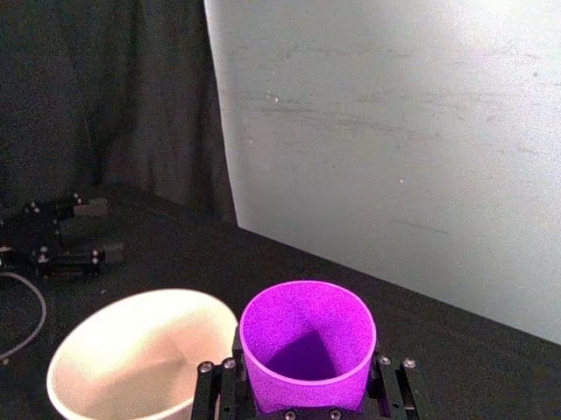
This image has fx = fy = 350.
Pixel column 365, row 147 sits 73.3 cm from the camera.
Along the camera's viewing axis, the cup at pixel column 307, row 346 is 16.6 cm out.
The depth at the bowl at pixel column 141, row 354 is 31.2 cm.
The cup at pixel column 307, row 346 and pixel column 529, row 190 are 59.0 cm apart.
Seen from the camera, pixel column 529, row 190 lies at a depth of 58.0 cm.
Between pixel column 55, row 71 and pixel column 234, row 228, the object deeper in the scene is pixel column 55, row 71.
The depth at pixel column 309, row 212 is 88.4 cm.
